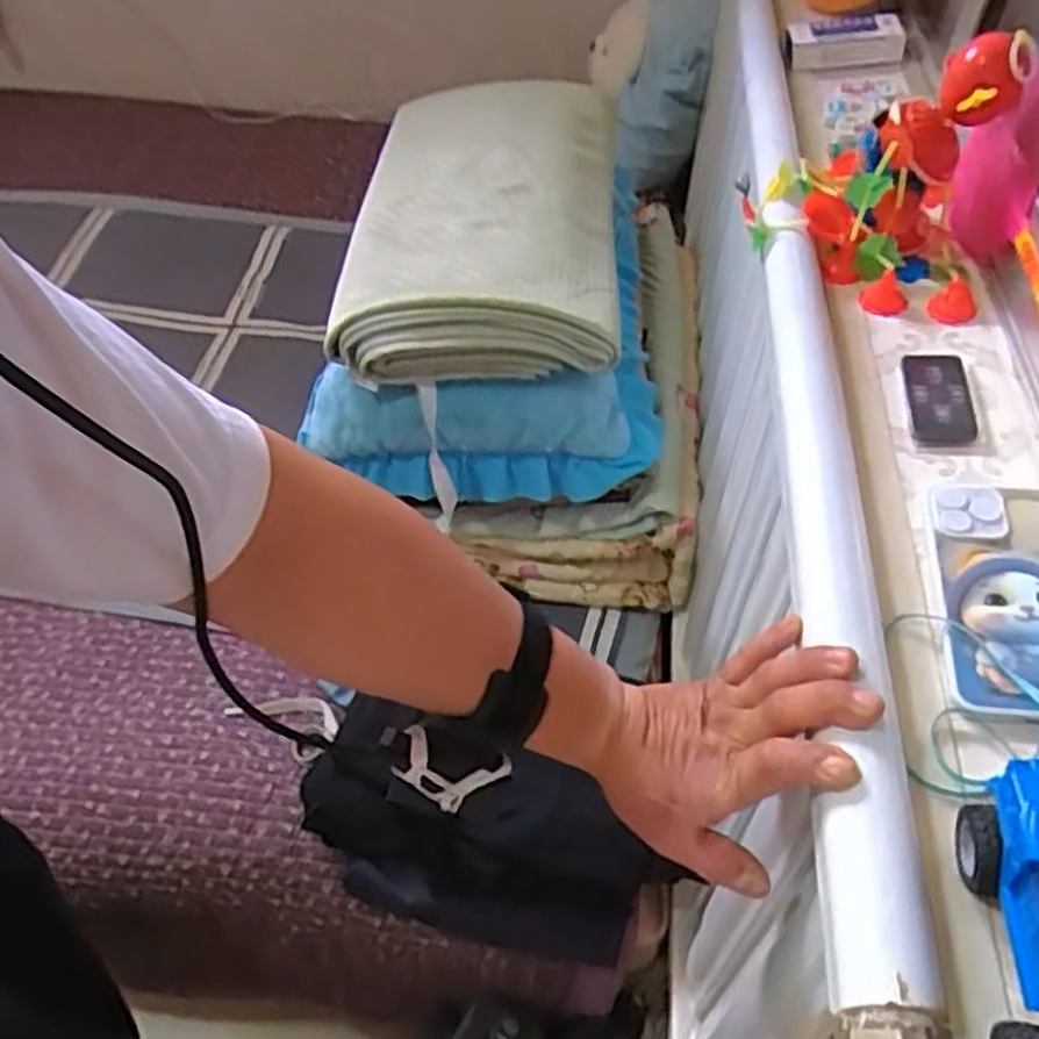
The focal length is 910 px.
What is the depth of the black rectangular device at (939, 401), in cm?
60.9
